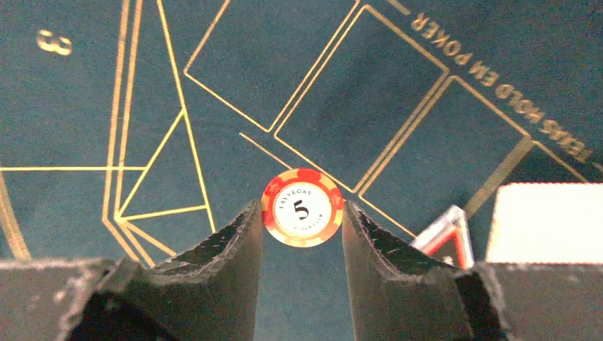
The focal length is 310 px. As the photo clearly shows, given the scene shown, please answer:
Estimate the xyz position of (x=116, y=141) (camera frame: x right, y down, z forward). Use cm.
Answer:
(-11.4, -1.8, 18.5)

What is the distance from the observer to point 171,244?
19.8cm

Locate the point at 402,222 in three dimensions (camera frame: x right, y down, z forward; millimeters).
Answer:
(62, 32, 192)

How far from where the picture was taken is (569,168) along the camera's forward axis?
18.3cm

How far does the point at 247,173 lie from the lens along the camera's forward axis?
187 mm

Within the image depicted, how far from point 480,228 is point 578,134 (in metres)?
0.078

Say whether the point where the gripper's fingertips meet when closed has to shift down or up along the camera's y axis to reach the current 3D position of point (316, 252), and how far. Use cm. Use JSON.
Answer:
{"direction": "down", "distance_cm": 3.5}

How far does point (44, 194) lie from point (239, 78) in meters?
0.147

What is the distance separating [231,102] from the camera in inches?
7.04

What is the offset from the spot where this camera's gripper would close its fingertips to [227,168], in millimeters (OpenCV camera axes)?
(-46, -19, 38)

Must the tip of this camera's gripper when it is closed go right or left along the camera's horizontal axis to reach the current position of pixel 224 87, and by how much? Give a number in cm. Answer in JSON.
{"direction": "left", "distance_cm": 4.5}

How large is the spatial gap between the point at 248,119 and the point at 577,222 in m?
0.198

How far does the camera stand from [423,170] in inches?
7.27

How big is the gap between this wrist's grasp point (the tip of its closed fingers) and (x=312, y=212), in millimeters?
11

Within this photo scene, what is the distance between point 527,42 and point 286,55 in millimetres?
134

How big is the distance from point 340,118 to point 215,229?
4.10 inches

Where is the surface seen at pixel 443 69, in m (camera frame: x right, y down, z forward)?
(0.079, -0.057, 0.172)

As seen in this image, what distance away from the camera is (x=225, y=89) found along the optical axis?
0.581ft

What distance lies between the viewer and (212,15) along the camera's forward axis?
16.9 centimetres

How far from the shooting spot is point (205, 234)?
196 millimetres

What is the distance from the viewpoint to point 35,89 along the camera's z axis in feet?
0.589

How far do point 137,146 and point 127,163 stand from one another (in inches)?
0.51
